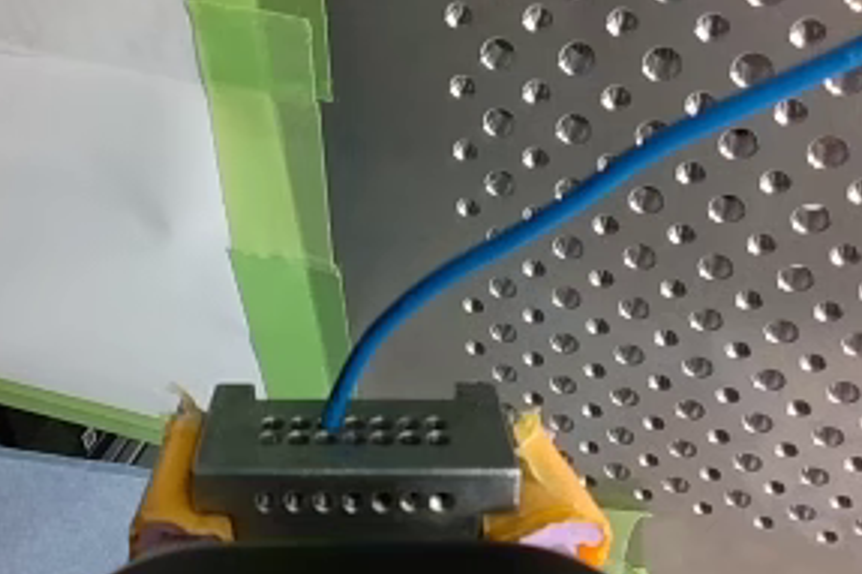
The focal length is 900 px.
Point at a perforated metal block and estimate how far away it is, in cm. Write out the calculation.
Position in the image: (400, 479)
Opposite edges: (193, 462), (515, 462)
Size in pixels = 515 - 193 = 322 px
Real size ~ 4.2 cm
Distance from the camera = focal length * real size / size in pixels = 900 * 4.2 / 322 = 11.7 cm
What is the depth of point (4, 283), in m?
0.418
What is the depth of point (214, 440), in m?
0.123
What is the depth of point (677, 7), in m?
0.209
